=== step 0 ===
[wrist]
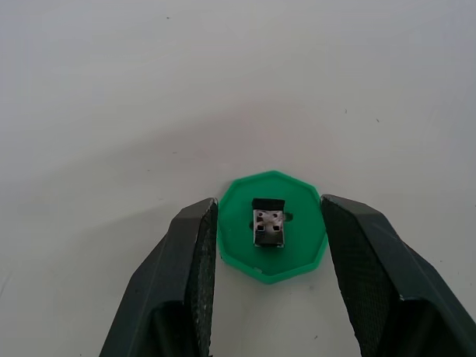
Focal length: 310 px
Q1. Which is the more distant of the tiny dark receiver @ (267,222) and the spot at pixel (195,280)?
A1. the tiny dark receiver @ (267,222)

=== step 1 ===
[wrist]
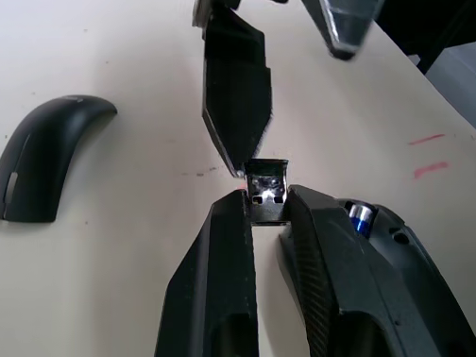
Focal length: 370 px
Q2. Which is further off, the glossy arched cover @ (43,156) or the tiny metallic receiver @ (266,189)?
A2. the glossy arched cover

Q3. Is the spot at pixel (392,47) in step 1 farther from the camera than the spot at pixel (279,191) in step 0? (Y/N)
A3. Y

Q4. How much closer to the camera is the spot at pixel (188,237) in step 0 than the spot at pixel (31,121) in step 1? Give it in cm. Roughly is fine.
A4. 18 centimeters

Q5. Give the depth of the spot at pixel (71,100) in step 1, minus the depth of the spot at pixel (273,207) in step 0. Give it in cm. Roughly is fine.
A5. 14 centimeters

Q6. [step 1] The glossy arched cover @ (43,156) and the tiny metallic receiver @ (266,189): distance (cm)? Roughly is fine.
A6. 18 centimeters

